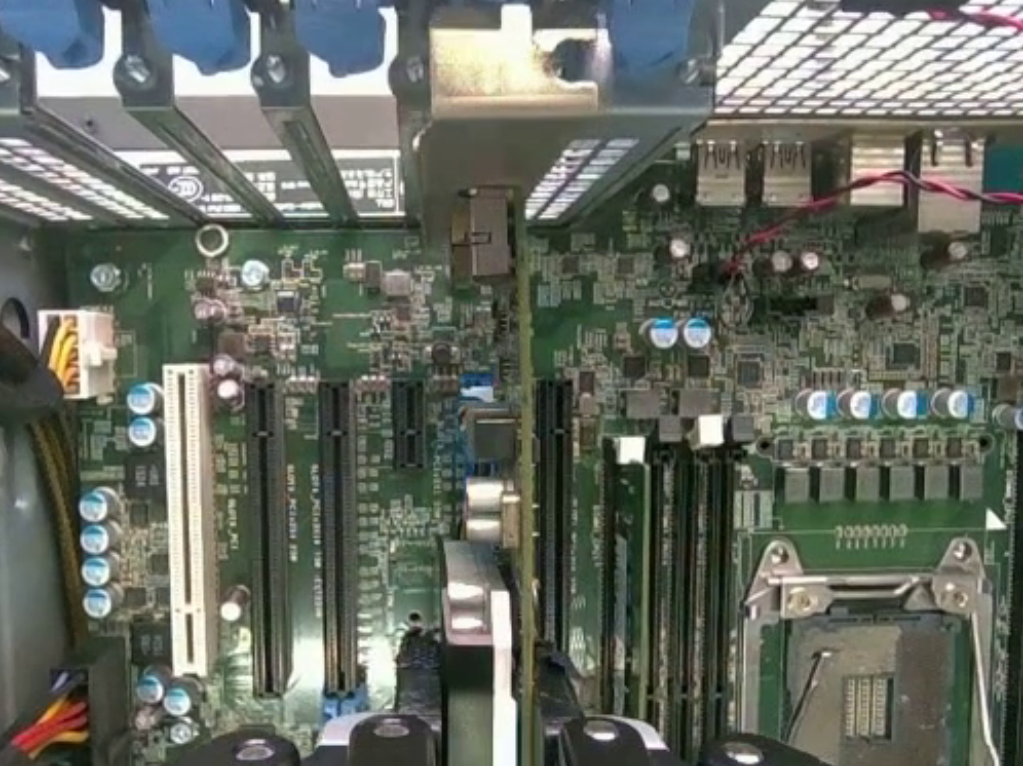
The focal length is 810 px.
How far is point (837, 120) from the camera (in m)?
0.194
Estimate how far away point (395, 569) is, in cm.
23.5
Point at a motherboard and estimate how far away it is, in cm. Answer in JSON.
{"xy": [777, 432], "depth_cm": 23.5}
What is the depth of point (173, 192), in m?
0.184
